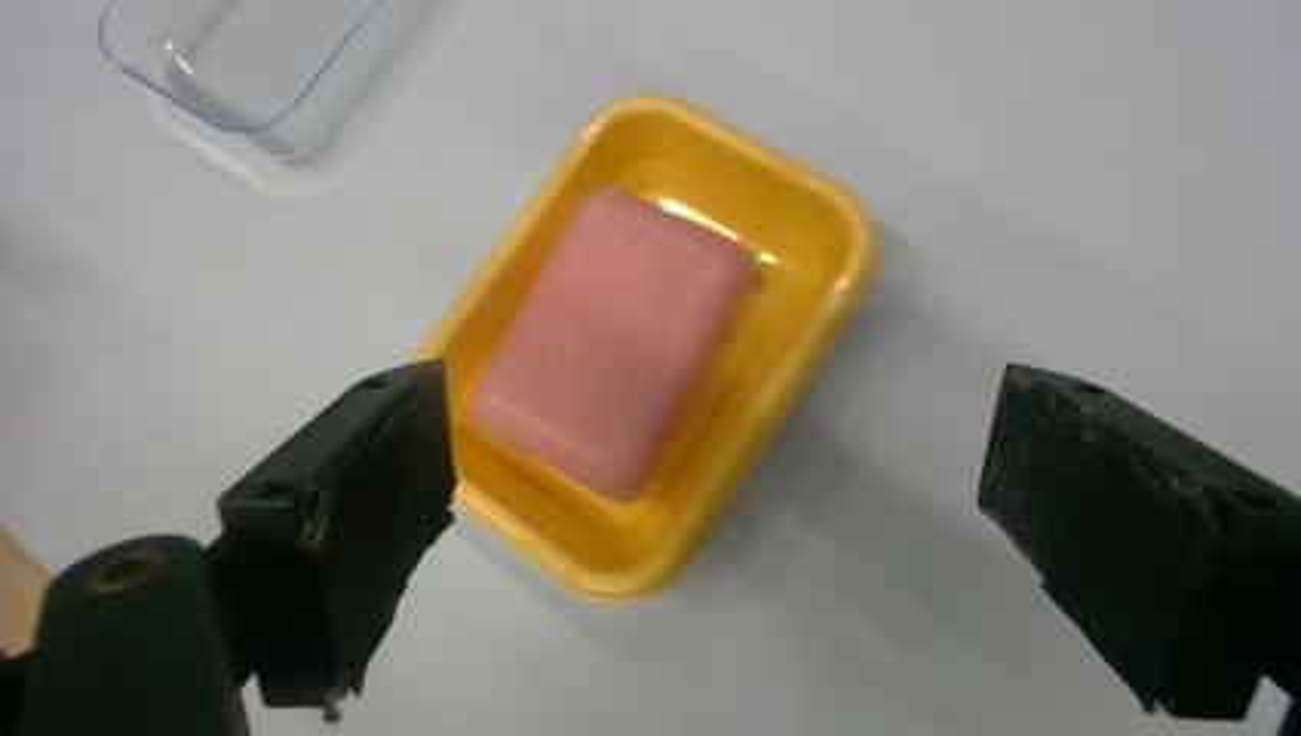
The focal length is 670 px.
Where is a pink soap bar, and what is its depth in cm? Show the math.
Location: (615, 338)
Edges: (541, 461), (678, 218)
Size in the image = √((678 − 541)² + (461 − 218)²) = 279 px
Real size ≈ 7.5 cm
Depth = focal length × real size ÷ size in the image = 670 × 7.5 ÷ 279 = 18.0 cm
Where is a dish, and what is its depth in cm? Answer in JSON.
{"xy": [799, 314], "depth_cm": 19.1}
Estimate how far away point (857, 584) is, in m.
0.192
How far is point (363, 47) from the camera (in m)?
0.257
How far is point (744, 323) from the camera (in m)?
0.201
